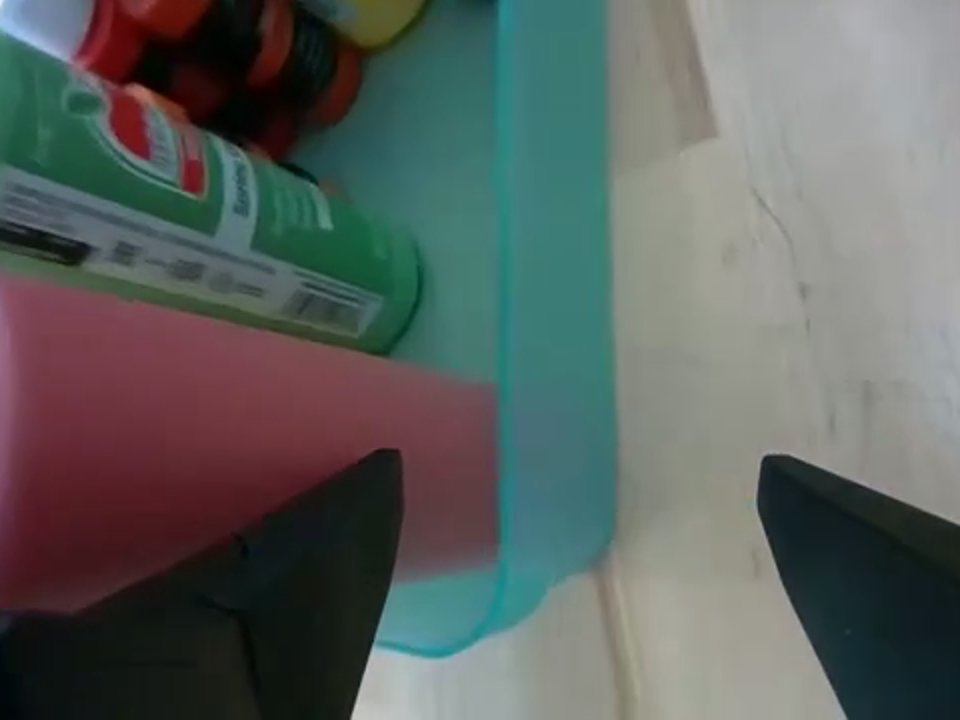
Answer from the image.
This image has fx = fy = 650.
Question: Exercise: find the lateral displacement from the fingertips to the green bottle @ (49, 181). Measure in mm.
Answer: left by 109

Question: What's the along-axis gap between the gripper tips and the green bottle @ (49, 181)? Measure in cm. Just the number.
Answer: 4.1

